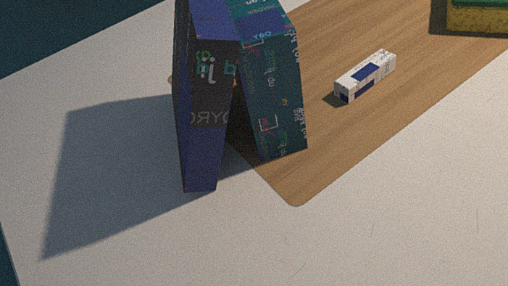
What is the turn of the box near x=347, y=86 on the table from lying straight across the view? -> 38 degrees
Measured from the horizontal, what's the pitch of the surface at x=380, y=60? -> 1 degree
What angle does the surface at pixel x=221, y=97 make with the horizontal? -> 90 degrees
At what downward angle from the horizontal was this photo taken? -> 47 degrees
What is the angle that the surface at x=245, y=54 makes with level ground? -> 90 degrees
